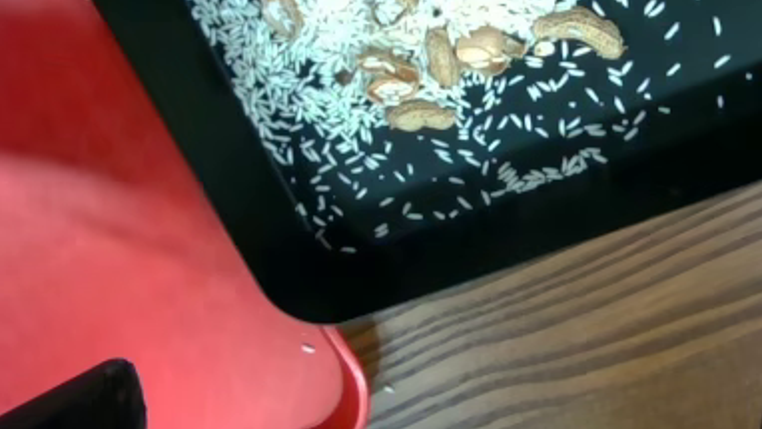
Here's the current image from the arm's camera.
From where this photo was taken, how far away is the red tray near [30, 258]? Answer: 29.4 cm
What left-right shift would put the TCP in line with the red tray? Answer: left: 19.4 cm
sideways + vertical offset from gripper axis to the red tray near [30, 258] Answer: left: 19.4 cm, then down: 9.3 cm
